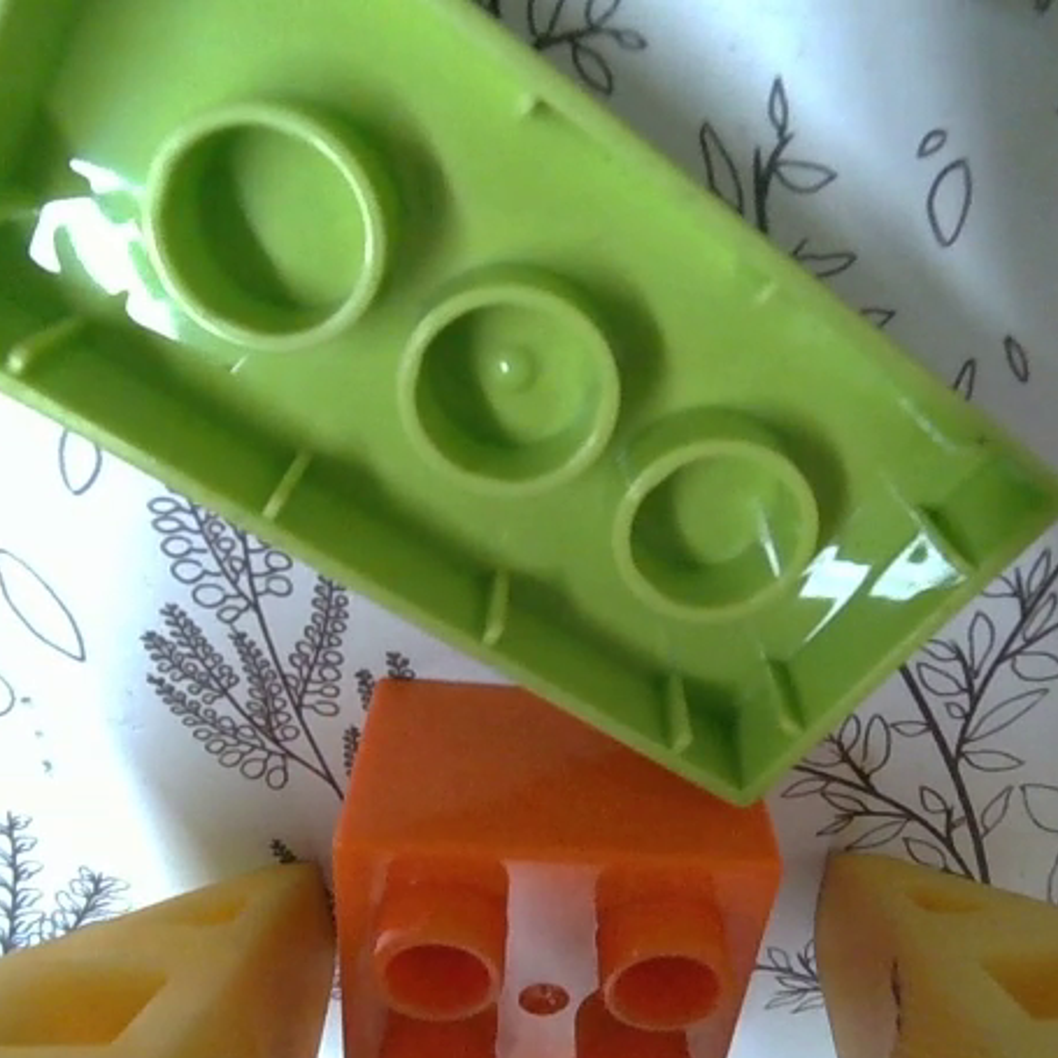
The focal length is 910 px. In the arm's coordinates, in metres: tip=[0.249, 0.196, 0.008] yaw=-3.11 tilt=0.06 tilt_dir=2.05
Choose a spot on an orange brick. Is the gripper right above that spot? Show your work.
Orange brick: at (556, 908)
Going straight down, the gripper lands at: (574, 903)
Error right in the image ≈ -0.001 m
Error up in the image ≈ 0.020 m
Image right, in the arm's axes = (cos(yaw), sin(yaw)) = (cos(-3.11), sin(-3.11)) = (-1.000, -0.032)
Image up, in the arm's axes = (-sin(yaw), cos(yaw)) = (0.032, -1.000)
Move = error right · image right + error up · image up = -0.001 · (-1.000, -0.032) + 0.020 · (0.032, -1.000) = (0.002, -0.020) m
Goal = tip + move = (0.249, 0.196) + (0.002, -0.020) = (0.251, 0.176) m
Distance to move = √(0.002² + (-0.020)²) = 0.02010 m
Lined up (within 0.02 m)? 0.02010 ≥ 0.02, so no
